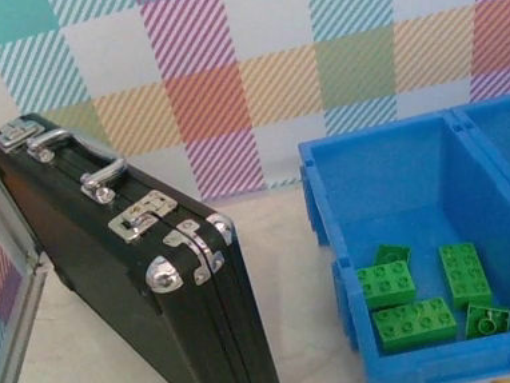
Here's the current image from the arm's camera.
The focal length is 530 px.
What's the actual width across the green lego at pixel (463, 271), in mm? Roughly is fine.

32

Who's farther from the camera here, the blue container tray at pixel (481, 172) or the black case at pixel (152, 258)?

blue container tray

